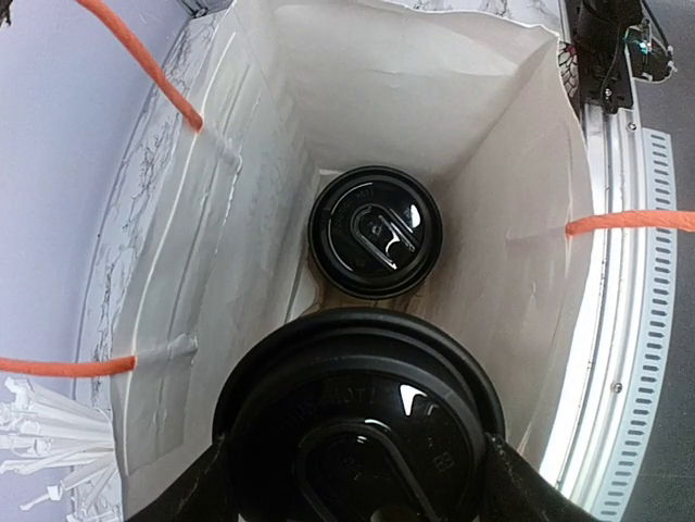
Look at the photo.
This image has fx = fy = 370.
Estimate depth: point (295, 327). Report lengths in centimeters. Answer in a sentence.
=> Point (295, 327) appears at a camera distance of 9.7 centimeters.
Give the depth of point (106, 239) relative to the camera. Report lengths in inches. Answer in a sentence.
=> The depth of point (106, 239) is 21.5 inches.
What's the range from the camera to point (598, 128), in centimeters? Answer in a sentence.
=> Point (598, 128) appears at a camera distance of 31.8 centimeters.
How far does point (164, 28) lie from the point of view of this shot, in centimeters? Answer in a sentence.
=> Looking through the camera, point (164, 28) is about 59.5 centimeters away.
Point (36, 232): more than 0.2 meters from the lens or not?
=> yep
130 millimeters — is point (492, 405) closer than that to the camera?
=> yep
